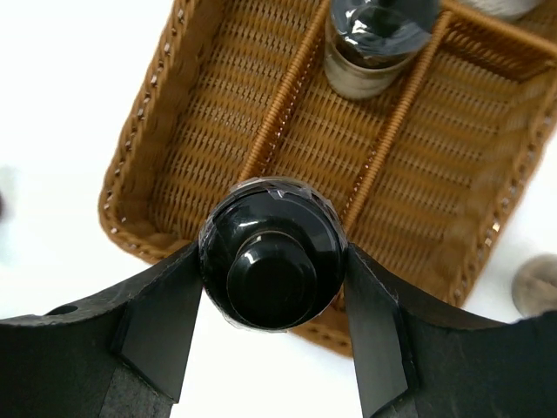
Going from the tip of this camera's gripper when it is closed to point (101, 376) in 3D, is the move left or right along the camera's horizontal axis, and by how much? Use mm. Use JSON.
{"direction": "left", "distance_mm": 31}

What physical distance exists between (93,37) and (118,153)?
0.465ft

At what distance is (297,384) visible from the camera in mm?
335

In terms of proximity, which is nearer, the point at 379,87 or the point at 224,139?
the point at 379,87

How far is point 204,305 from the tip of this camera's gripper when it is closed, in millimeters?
216

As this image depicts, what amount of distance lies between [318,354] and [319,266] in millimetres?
234

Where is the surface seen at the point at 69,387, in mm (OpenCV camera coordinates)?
(-38, 32, 60)

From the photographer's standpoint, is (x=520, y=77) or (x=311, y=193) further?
(x=520, y=77)

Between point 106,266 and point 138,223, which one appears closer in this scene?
point 138,223

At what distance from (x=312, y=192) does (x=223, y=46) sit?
0.217 metres

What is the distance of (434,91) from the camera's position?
11.60 inches

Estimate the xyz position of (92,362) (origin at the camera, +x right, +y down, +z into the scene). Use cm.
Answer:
(-3.6, 2.9, 6.3)

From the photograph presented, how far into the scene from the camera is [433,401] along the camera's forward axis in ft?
0.202

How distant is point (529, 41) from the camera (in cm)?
23.7

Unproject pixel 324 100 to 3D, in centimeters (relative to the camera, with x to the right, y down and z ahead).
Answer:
(3.5, -9.5, 30.6)

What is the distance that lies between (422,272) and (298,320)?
0.223 meters

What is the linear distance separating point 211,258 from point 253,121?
0.667 feet

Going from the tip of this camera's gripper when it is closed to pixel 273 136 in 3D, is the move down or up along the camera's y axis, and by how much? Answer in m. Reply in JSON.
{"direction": "up", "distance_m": 0.077}

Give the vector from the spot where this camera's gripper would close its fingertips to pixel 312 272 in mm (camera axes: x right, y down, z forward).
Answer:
(15, 3, -34)

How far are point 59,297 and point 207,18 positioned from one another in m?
0.306

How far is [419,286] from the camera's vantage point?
30.3 cm

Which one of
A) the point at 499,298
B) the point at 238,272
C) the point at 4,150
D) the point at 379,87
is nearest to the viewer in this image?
the point at 238,272

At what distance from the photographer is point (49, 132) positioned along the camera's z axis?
333 millimetres

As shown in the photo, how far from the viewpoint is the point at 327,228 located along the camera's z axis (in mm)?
137

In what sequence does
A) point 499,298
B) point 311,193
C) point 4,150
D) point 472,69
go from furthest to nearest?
point 4,150 > point 499,298 > point 472,69 > point 311,193

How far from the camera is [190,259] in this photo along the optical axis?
0.125m

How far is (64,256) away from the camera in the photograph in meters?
0.342
